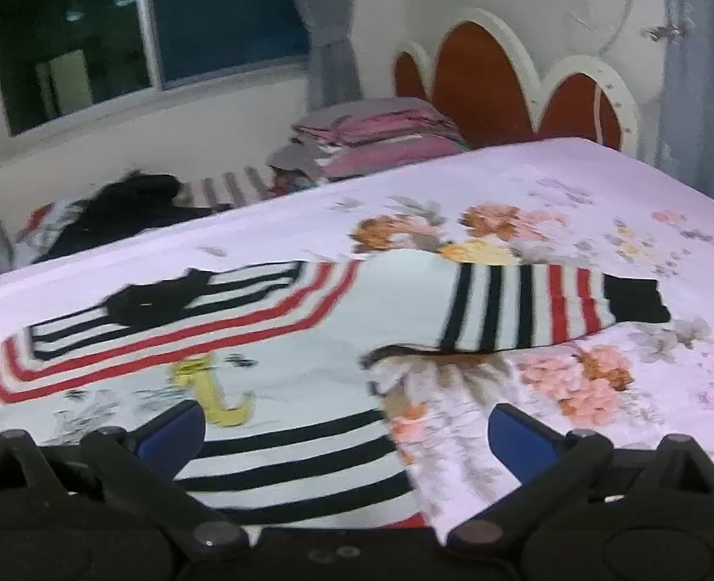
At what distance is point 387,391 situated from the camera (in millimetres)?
381

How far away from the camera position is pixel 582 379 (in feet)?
1.179

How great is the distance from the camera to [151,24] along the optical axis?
5.339 ft

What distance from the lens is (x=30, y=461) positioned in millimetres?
65

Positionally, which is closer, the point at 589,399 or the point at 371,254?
the point at 589,399

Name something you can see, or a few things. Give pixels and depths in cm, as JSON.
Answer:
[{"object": "headboard", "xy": [485, 80], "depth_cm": 137.3}]

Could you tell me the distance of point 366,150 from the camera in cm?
121.5

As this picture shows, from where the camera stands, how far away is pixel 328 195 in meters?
0.771

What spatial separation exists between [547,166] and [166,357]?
71.5 cm

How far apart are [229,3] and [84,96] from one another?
0.811 m

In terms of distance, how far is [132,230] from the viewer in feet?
4.200

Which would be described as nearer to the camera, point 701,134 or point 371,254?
point 371,254

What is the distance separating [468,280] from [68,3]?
217.9 centimetres

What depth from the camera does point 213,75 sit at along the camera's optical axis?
184.3 centimetres

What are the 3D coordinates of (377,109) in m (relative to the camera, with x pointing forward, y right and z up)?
(1.356, 0.069, 0.585)

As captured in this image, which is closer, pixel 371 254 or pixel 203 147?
pixel 371 254

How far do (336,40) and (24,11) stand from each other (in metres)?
1.562

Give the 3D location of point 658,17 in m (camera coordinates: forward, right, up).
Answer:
(0.734, 0.731, 0.664)
